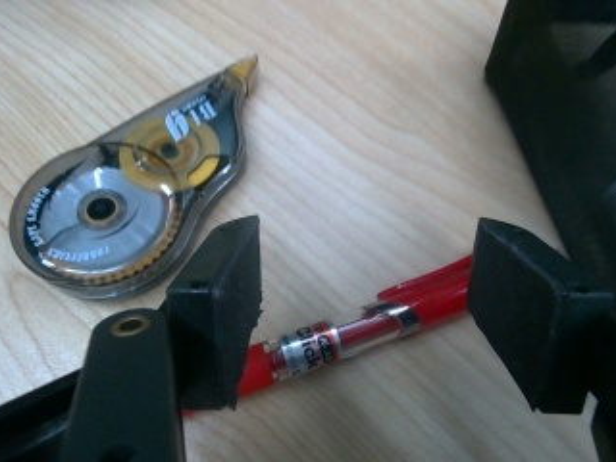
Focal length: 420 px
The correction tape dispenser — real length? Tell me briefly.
The longest visible dimension of the correction tape dispenser is 6.9 centimetres.
